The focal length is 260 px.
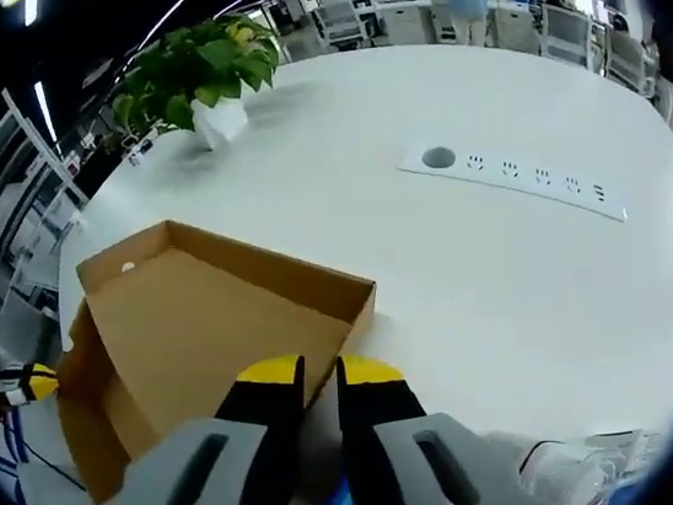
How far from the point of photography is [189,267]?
10.09 inches

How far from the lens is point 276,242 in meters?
0.273

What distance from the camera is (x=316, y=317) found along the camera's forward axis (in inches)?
7.57

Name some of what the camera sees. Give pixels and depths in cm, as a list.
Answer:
- socket strip (515, 177): 22.4 cm
- potted green plant (189, 69): 31.4 cm
- box (202, 321): 18.6 cm

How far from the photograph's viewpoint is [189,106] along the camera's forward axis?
0.329 m

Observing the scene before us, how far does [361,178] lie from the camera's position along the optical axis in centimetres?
28.9

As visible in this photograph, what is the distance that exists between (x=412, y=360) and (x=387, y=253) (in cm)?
9.5

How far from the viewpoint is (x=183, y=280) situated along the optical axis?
235 millimetres

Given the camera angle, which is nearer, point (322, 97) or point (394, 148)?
point (394, 148)

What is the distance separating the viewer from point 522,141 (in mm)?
247

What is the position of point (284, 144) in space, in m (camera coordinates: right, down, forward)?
(-0.085, -0.178, 0.395)

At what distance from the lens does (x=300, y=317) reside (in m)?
0.192

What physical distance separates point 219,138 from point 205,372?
1.624ft

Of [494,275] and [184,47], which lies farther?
[184,47]

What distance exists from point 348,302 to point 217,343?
100mm

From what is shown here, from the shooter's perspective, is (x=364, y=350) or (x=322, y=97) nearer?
(x=364, y=350)

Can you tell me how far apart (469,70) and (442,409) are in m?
0.585

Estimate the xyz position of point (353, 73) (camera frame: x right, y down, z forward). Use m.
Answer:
(0.047, -0.432, 0.517)
